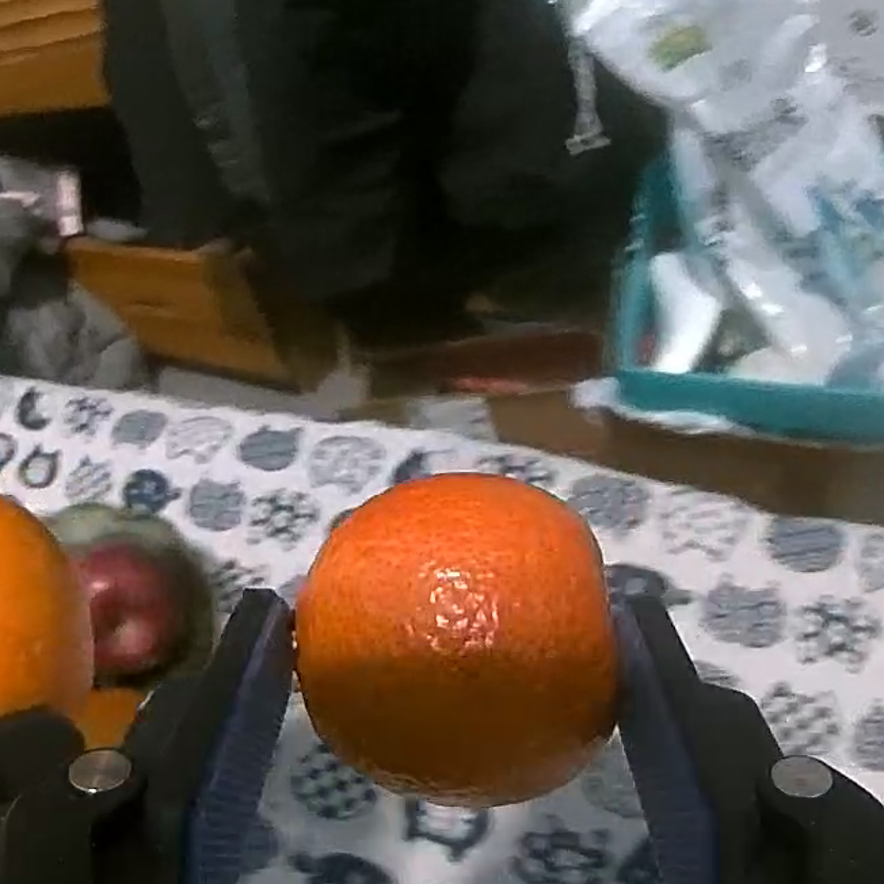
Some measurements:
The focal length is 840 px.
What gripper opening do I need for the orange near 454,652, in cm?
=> Roughly 4.2 cm
